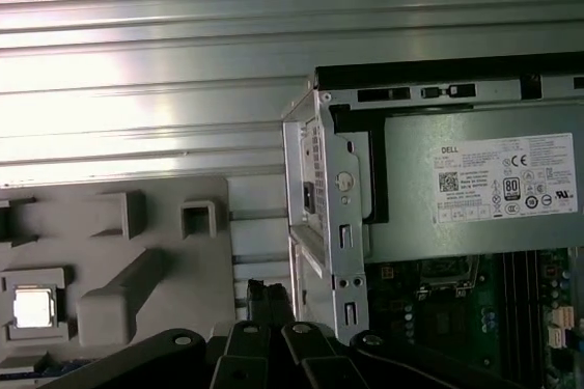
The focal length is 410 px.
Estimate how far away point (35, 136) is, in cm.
36.8
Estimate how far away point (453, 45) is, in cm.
37.2
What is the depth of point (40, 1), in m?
0.366
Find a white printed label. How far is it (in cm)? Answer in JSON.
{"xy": [502, 178], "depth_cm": 21.6}
